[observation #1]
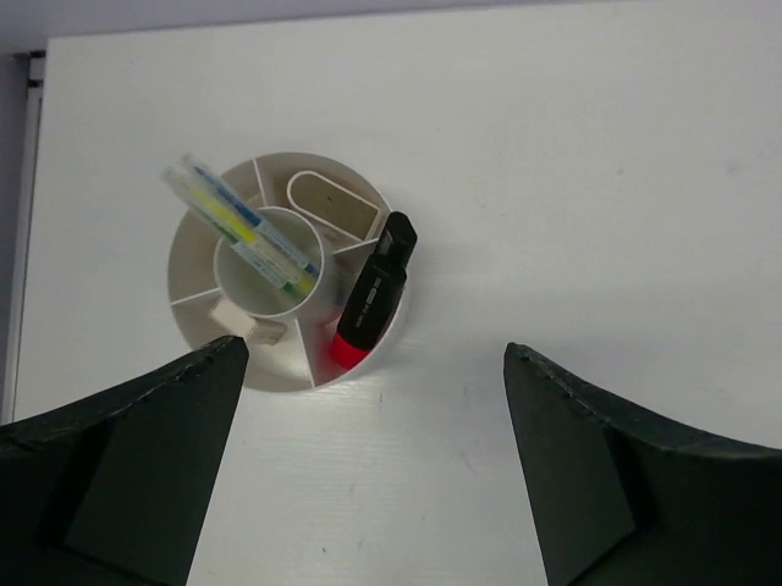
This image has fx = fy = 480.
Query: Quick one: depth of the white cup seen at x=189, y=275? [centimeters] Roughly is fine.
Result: 30
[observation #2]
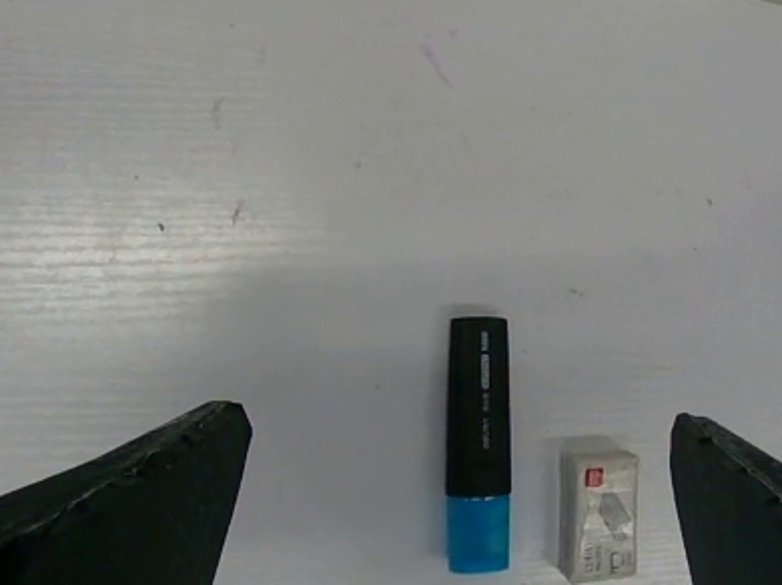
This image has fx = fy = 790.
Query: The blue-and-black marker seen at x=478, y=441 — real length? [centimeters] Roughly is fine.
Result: 10
